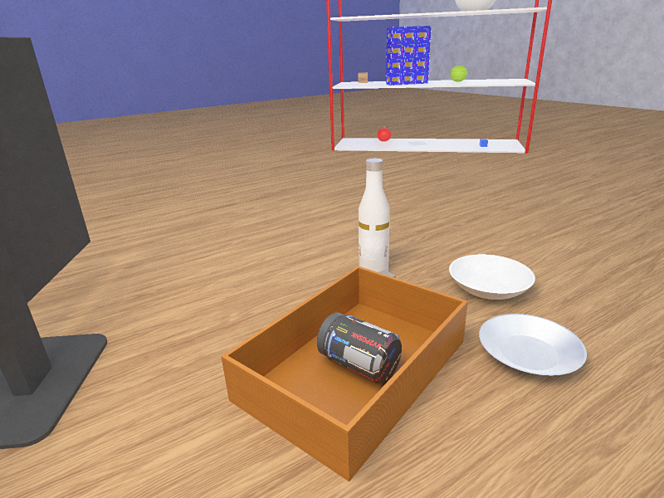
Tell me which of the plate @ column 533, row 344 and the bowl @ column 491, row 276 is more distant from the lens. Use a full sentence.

Depth comparison of the plate @ column 533, row 344 and the bowl @ column 491, row 276: the farther is the bowl.

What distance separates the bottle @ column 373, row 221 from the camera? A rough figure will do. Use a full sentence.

The range from the camera to the bottle @ column 373, row 221 is 82 centimetres.

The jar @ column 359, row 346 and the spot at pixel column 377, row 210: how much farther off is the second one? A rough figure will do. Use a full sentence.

The spot at pixel column 377, row 210 is farther from the camera than the jar @ column 359, row 346 by 23 centimetres.

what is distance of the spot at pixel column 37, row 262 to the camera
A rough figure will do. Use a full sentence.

Looking through the camera, the spot at pixel column 37, row 262 is about 67 centimetres away.

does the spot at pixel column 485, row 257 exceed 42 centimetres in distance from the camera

Yes

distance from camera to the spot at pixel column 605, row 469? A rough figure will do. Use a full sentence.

The image puts the spot at pixel column 605, row 469 at a depth of 48 centimetres.

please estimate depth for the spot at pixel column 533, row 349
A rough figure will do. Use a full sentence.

Judging by eye, the spot at pixel column 533, row 349 is 66 centimetres from the camera.

